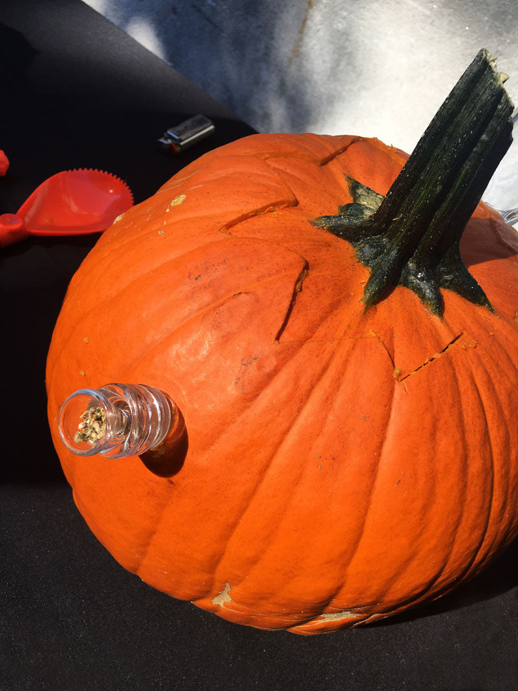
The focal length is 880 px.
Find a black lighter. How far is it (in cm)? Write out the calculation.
Pixel: (186, 134)
Endpoints: (161, 146), (212, 122)
Size in the image = √((212 - 161)² + (146 - 122)²) = 56 px
Actual size ≈ 5.2 cm
Distance from the camera = focal length × actual size / size in the image = 880 × 5.2 / 56 = 81.7 cm
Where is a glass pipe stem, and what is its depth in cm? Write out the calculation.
Pixel: (116, 419)
Endpoints: (58, 425), (177, 414)
Size in the image = √((177 - 58)² + (425 - 414)²) = 120 px
Actual size ≈ 5.8 cm
Distance from the camera = focal length × actual size / size in the image = 880 × 5.8 / 120 = 42.5 cm
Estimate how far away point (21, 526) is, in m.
0.57
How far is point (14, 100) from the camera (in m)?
0.81
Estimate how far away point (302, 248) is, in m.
0.46
